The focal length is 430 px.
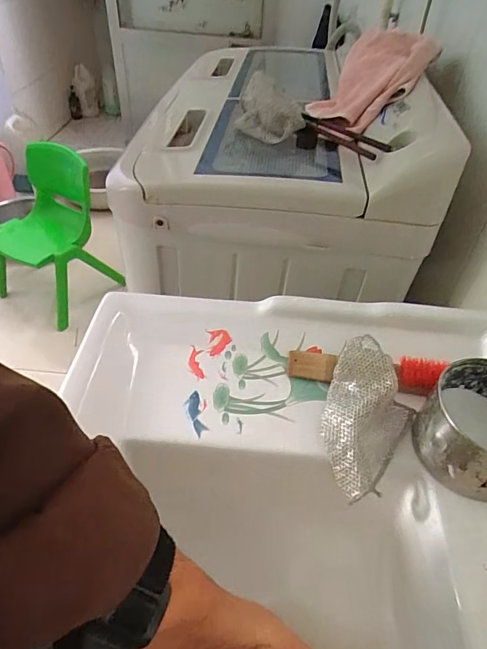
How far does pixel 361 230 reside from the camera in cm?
52.7

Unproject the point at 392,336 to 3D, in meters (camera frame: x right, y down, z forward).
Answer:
(0.166, 0.013, 0.478)

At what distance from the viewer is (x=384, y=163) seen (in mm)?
526

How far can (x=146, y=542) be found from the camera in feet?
0.823

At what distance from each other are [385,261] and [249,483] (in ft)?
1.084

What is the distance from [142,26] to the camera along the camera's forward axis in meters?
2.238

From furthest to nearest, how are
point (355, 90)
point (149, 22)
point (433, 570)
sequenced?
point (149, 22), point (355, 90), point (433, 570)

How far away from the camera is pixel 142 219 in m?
0.570

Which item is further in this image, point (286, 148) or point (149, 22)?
point (149, 22)

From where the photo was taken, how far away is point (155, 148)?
604 mm

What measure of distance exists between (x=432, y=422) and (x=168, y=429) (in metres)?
0.235

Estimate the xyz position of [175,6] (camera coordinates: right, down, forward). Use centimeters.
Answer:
(-33.2, -155.1, 209.2)

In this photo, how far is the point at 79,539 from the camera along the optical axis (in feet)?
0.727

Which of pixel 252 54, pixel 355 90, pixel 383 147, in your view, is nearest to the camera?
pixel 383 147

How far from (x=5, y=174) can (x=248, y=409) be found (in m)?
2.330

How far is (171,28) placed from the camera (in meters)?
2.151

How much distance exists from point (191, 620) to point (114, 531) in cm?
8.0

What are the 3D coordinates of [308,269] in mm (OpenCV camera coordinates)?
(90, -76, 592)

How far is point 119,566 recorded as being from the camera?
0.232 meters

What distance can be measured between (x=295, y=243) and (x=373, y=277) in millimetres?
126

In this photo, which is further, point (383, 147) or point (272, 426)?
point (383, 147)

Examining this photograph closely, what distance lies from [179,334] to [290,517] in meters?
0.221
